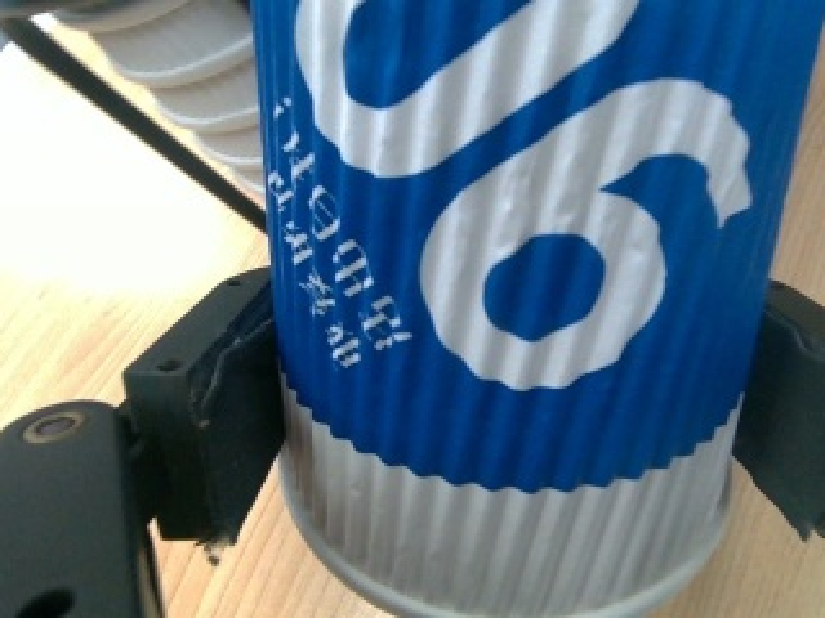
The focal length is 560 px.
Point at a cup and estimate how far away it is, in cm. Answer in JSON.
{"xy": [524, 258], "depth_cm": 5.6}
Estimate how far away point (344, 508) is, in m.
0.07
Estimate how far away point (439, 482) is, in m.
0.07
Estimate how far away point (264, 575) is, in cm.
17.5
